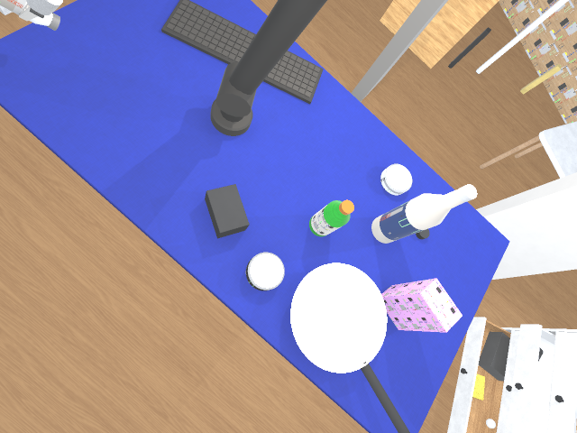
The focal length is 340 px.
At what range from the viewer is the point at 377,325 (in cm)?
81.0

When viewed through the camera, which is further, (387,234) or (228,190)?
(387,234)

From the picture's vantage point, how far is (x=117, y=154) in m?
0.768

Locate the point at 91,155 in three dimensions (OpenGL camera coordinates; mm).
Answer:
(-437, 135, -751)

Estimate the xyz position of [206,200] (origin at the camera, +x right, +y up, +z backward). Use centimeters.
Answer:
(-19.2, 3.7, -78.6)

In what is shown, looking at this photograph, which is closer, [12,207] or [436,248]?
[436,248]

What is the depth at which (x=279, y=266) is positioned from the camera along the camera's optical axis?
0.770m

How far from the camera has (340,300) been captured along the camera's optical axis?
2.699 feet

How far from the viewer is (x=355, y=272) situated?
32.31 inches

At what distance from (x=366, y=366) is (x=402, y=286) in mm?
204

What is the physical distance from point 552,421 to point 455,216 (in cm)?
112.1

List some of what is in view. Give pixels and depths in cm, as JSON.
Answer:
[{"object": "pan", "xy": [343, 325], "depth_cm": 80.8}, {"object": "can", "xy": [396, 179], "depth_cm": 93.6}, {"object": "bottle", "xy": [418, 214], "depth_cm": 73.4}]

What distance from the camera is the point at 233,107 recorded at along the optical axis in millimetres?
761

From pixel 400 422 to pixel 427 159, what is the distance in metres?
1.894

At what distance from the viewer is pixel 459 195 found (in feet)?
2.142

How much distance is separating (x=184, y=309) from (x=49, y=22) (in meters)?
1.218

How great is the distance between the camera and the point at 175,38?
35.15 inches
